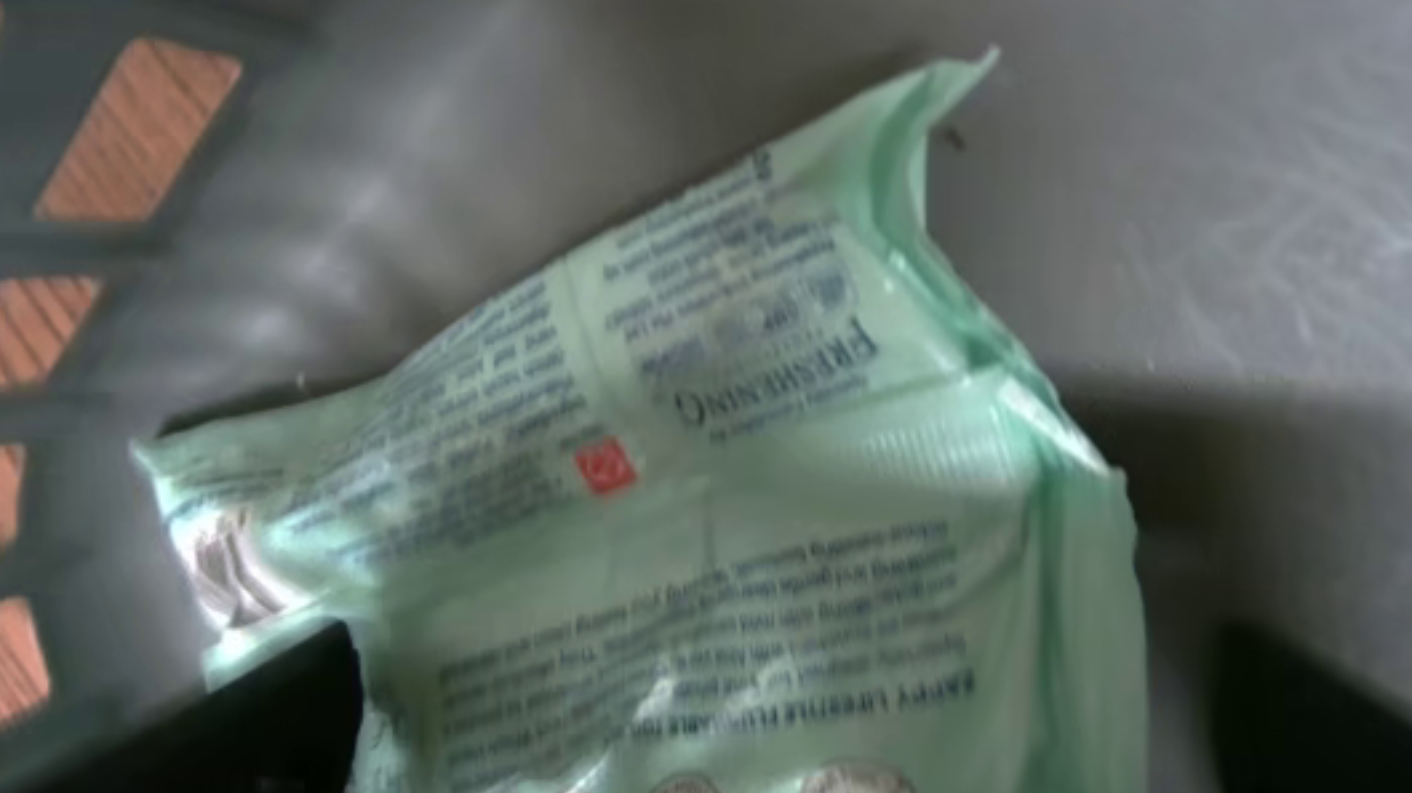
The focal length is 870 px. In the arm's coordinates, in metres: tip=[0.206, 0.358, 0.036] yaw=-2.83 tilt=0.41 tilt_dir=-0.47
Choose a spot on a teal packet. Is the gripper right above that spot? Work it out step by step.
Teal packet: pixel (706, 530)
Spot straight below the gripper: (768, 670)
Offset right in the picture ≈ -0.005 m
Offset up in the picture ≈ 0.017 m
Picture right, in the arm's axes = (cos(yaw), sin(yaw)) = (cos(-2.83), sin(-2.83)) = (-0.952, -0.307)
Picture up, in the arm's axes = (-sin(yaw), cos(yaw)) = (0.307, -0.952)
Move = offset right * picture right + offset up * picture up = -0.005 * (-0.952, -0.307) + 0.017 * (0.307, -0.952) = (0.010, -0.015) m
New position = tip + move = (0.206, 0.358) + (0.010, -0.015) = (0.216, 0.343) m
Distance to move = sqrt(0.010^2 + (-0.015)^2) = 0.018 m
Lined up (within 0.02 m)? 0.018 < 0.02, so yes
